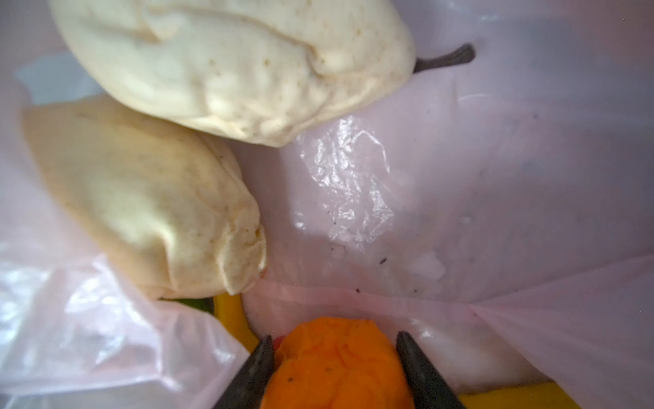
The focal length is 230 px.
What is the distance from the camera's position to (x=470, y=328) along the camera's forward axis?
0.108m

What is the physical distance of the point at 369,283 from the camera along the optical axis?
0.113 m

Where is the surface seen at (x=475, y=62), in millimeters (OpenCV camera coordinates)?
(50, -49, 81)

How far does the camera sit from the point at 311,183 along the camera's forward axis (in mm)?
106

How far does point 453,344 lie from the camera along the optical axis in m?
0.112

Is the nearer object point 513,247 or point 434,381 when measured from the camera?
point 434,381

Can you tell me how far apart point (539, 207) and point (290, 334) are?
10.7cm

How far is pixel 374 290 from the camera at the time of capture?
11.4cm

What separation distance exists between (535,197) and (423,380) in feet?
0.250

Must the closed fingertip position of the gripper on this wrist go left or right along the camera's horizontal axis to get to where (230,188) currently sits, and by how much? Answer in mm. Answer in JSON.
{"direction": "left", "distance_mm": 36}

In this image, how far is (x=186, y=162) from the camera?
6.8 centimetres

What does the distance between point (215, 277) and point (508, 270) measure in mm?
118

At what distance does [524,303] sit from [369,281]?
67mm

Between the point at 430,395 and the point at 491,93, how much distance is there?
0.308 feet

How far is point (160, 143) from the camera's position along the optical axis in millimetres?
65

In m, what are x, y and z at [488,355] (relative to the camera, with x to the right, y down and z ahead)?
(0.075, 0.064, 0.110)

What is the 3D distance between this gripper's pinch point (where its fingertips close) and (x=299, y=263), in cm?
3.9

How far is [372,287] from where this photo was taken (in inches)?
4.47

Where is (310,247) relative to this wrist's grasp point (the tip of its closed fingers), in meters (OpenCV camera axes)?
(-0.010, -0.034, 0.021)

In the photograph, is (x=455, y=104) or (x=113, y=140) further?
(x=455, y=104)

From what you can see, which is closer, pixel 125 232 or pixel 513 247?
pixel 125 232

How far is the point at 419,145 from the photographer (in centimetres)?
9.2

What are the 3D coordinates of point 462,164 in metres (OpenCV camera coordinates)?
(0.052, -0.018, 0.091)

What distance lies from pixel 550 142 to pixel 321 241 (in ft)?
0.318

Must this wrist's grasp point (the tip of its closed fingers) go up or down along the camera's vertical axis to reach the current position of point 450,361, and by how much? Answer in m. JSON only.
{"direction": "down", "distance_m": 0.019}
